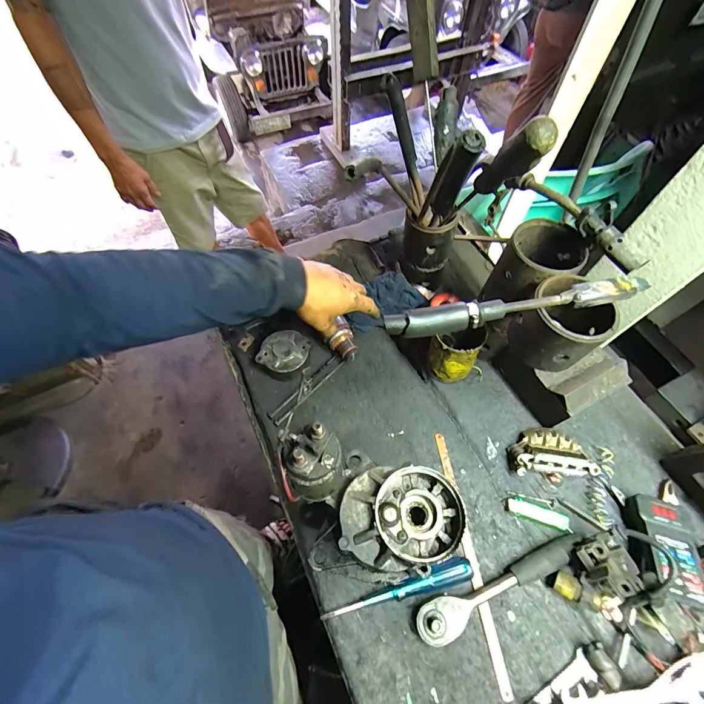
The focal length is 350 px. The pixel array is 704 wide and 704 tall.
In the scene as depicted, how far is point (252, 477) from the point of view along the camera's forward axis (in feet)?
4.206

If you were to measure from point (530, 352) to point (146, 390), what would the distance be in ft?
4.854

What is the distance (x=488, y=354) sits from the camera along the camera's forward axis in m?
0.575

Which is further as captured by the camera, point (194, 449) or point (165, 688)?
point (194, 449)

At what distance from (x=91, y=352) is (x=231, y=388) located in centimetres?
113.0

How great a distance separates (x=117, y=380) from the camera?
1.484 metres

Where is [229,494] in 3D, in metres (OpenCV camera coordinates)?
(-0.447, 0.517, 1.276)

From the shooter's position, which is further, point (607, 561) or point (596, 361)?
point (596, 361)

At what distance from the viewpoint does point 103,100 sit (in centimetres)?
82.7

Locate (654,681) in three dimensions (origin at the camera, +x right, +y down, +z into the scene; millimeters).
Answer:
(338, 368, 391)

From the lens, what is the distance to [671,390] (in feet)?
2.438

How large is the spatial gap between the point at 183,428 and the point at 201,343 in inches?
14.26

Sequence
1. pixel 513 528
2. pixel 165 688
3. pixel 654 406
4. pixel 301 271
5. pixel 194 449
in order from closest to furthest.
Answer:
pixel 165 688
pixel 301 271
pixel 513 528
pixel 654 406
pixel 194 449

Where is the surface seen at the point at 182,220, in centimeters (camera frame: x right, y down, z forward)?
(-52.9, -41.0, 109.1)

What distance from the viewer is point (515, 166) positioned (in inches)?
11.68

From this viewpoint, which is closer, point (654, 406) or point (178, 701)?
point (178, 701)

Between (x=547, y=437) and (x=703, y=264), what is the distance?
35.0cm

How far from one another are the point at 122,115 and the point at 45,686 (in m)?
1.083

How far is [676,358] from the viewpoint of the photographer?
2.891 ft

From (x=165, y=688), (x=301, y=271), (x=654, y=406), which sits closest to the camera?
(x=165, y=688)

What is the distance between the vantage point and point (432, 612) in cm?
42.8

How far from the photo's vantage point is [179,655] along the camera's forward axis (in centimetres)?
22.3

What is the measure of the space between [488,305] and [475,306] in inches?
0.66
